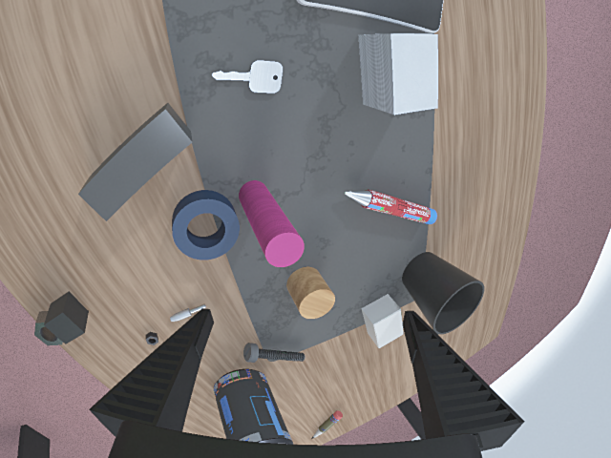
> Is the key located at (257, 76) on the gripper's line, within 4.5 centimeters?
no
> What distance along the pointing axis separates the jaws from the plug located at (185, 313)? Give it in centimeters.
around 11.1 centimeters
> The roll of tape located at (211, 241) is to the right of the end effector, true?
no
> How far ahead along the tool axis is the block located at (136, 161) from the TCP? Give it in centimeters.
around 7.9 centimeters
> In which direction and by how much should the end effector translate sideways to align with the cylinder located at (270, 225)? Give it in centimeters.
left: 2.7 centimeters
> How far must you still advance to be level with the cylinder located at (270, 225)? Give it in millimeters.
around 76 millimeters
